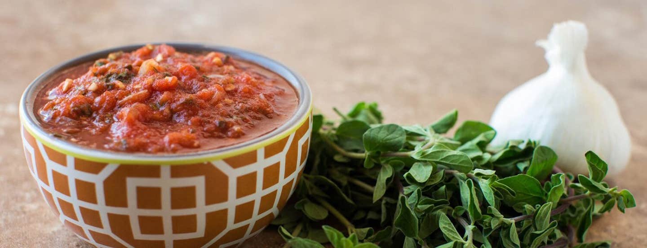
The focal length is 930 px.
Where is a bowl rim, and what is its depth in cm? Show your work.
Location: (167, 158)
Endpoints: (22, 120), (312, 104)
Size in the image = √((312 − 22)² + (120 − 104)²) = 290 px
Physical size ≈ 11.3 cm
Depth = focal length × physical size / size in the image = 930 × 11.3 / 290 = 36.2 cm
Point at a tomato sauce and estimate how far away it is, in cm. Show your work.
Location: (164, 101)
Endpoints: (35, 105), (298, 99)
Size in the image = √((298 − 35)² + (105 − 99)²) = 263 px
Physical size ≈ 10.6 cm
Depth = focal length × physical size / size in the image = 930 × 10.6 / 263 = 37.5 cm
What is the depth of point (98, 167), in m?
0.343
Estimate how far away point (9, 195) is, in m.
0.439
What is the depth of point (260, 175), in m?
0.366
